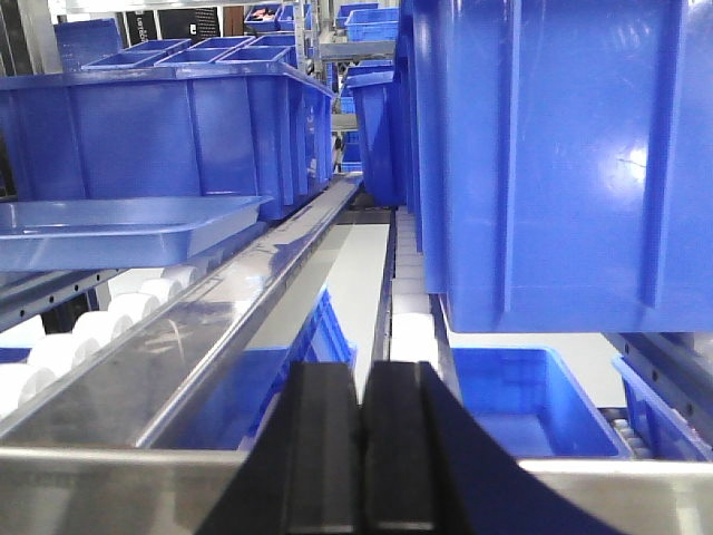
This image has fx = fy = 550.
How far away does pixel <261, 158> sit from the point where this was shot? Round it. 0.62 meters
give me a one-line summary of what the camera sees A gripper faces a metal rack with white rollers holding blue plastic bins and trays, with more blue containers in the background.
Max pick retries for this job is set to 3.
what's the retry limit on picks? 3 retries
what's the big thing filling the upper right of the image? It's a large blue plastic bin.
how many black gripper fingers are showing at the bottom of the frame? Two.
